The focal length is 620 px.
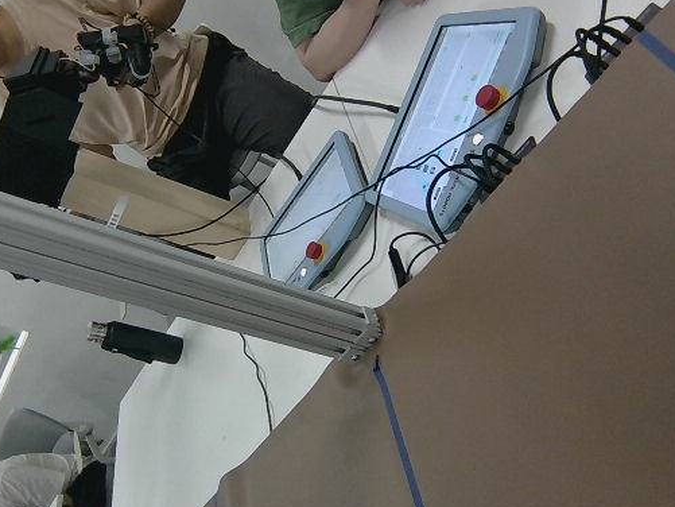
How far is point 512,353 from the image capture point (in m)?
0.540

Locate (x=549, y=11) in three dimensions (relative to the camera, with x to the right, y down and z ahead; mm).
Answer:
(262, -301, 783)

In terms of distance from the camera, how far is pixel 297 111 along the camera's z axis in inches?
58.81

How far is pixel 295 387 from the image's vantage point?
102.8 centimetres

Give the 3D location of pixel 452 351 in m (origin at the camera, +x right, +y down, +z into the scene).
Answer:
(0.108, 0.093, 0.601)

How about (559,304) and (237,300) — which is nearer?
(559,304)

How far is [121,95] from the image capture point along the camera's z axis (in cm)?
155.9

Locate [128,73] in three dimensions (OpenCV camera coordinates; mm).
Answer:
(-440, -379, 1285)

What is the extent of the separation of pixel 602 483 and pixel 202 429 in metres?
0.985

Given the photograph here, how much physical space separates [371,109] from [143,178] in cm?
52.0

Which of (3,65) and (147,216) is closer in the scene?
(147,216)

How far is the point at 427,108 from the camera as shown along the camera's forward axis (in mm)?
887

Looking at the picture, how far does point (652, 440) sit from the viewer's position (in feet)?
1.388

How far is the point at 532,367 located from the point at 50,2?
144.4cm

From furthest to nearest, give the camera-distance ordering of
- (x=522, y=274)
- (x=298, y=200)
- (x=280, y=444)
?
(x=298, y=200)
(x=280, y=444)
(x=522, y=274)

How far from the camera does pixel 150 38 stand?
119.8cm

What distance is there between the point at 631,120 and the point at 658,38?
2.77 inches

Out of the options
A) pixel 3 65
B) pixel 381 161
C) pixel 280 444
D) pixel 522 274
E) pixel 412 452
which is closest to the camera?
pixel 522 274

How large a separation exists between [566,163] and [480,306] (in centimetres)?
14.8

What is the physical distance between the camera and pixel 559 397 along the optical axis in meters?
0.491

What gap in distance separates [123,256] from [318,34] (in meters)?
0.798

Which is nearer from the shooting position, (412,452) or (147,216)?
(412,452)

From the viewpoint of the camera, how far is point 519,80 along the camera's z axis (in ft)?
2.454
